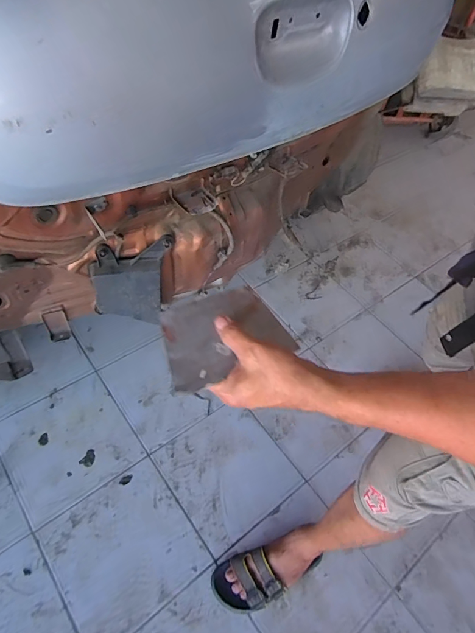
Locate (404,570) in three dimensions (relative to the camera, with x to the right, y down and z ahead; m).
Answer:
(0.395, 0.602, 0.912)

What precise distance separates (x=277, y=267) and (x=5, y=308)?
95.0cm

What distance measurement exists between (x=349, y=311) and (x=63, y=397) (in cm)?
96.6

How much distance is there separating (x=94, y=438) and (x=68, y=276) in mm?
470

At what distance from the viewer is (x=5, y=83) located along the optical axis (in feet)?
1.134

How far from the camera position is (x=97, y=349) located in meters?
1.168

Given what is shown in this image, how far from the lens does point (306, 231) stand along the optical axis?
1.589m

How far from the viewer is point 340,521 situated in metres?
0.678

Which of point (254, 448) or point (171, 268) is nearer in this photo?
point (171, 268)

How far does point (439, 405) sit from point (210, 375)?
0.698 feet

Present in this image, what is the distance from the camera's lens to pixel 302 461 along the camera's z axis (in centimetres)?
104.9

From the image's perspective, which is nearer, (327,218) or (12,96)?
(12,96)

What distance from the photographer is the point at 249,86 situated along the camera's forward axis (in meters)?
0.480

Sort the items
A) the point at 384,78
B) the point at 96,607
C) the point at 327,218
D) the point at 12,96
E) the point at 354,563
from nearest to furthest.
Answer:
the point at 12,96, the point at 384,78, the point at 96,607, the point at 354,563, the point at 327,218

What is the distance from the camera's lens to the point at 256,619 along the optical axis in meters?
0.852

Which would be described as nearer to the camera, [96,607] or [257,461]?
[96,607]

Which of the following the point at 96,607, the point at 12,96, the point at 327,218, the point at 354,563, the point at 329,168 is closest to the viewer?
the point at 12,96

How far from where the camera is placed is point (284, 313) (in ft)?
4.391

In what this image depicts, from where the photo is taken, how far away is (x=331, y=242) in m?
1.580

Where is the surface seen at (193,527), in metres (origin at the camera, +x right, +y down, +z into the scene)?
(-0.105, 0.509, 0.925)

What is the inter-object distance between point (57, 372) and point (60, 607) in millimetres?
564

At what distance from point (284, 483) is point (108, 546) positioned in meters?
0.449

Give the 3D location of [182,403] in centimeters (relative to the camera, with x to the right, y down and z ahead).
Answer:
(-15.7, 25.0, 109.8)
